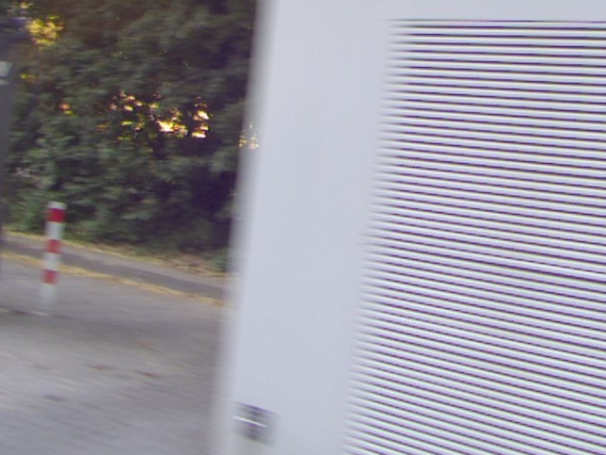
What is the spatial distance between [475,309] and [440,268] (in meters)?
0.23

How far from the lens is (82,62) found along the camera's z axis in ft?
41.3

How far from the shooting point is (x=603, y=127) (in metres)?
3.40

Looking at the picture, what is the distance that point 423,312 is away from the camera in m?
3.86

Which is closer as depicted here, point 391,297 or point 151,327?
point 391,297

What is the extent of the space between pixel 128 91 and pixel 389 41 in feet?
27.8

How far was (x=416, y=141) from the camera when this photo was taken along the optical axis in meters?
3.93

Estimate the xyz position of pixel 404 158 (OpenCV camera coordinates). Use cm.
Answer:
(44, -28, 396)

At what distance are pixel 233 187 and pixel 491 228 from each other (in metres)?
9.68

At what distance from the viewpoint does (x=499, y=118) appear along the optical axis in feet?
12.0

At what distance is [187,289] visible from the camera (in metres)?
9.82

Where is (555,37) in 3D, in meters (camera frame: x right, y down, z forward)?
(0.99, -0.71, 3.51)

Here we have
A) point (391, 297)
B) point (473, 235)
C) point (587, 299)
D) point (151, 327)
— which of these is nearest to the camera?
point (587, 299)

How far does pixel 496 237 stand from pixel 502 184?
21 cm

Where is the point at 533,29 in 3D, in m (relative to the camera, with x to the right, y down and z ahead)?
(0.92, -0.76, 3.59)

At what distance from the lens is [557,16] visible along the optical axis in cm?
354

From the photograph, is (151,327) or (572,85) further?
(151,327)

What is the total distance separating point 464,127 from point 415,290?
0.69 metres

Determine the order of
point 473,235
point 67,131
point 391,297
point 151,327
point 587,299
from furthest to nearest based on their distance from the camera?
point 67,131, point 151,327, point 391,297, point 473,235, point 587,299

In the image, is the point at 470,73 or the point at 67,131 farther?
the point at 67,131

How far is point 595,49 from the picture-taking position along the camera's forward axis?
11.2ft

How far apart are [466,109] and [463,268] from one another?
2.06ft

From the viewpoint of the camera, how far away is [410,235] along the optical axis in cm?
394
